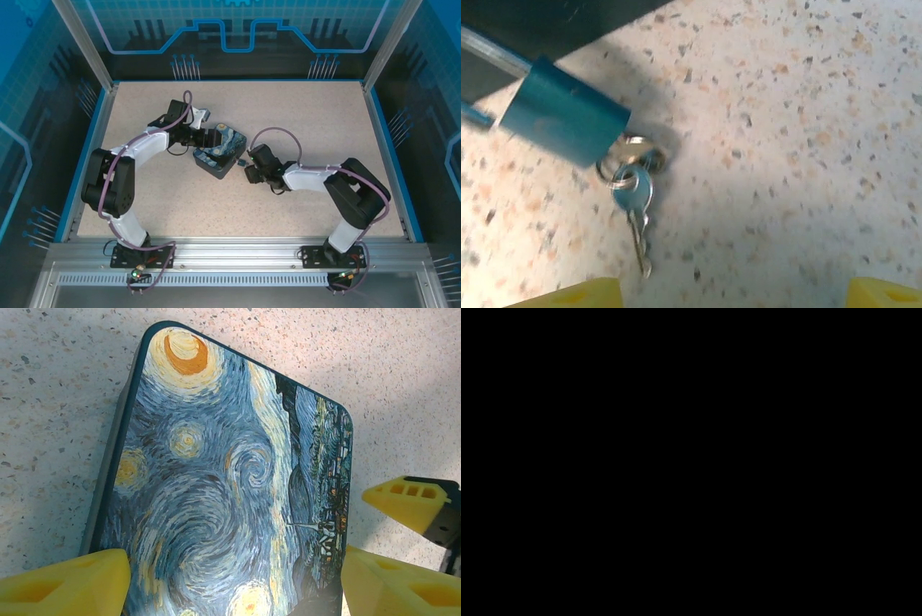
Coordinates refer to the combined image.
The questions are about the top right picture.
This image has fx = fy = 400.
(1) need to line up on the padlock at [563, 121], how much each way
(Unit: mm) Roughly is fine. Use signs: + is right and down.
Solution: -41, -37
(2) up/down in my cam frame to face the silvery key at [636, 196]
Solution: up
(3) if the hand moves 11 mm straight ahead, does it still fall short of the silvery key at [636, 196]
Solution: yes
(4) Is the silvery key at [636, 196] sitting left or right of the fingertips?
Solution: left
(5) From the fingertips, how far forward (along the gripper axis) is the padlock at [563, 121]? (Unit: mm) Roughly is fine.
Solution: 19
